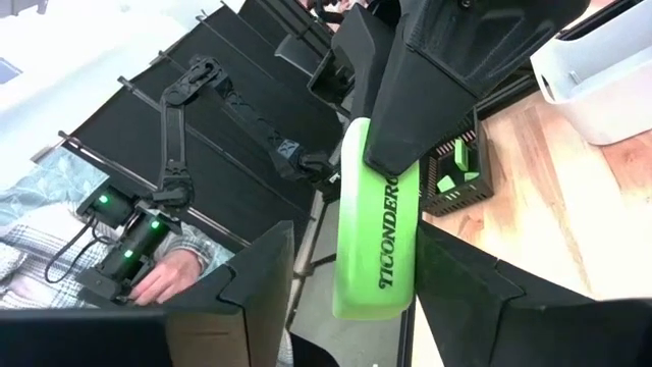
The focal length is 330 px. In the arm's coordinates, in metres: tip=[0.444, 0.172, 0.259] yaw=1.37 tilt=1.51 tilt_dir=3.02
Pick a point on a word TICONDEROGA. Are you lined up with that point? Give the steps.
Word TICONDEROGA: at (388, 226)
Going straight down, the gripper lands: below the image
Gap right in the image ≈ 0.015 m
Gap up in the image ≈ -0.012 m, after correcting for the viewing angle (in raw pixels, the point is above the landing spot)
Image right, in the arm's axes = (cos(yaw), sin(yaw)) = (cos(1.37), sin(1.37)) = (0.199, 0.980)
Image up, in the arm's axes = (-sin(yaw), cos(yaw)) = (-0.980, 0.199)
Move = gap right · image right + gap up · image up = 0.015 · (0.199, 0.980) + (-0.012) · (-0.980, 0.199) = (0.015, 0.012) m
Goal = tip + move = (0.444, 0.172) + (0.015, 0.012) = (0.459, 0.184) m
Distance to move = √(0.015² + 0.012²) = 0.019 m
Lined up (within 0.02 m)? 0.019 < 0.02, so yes
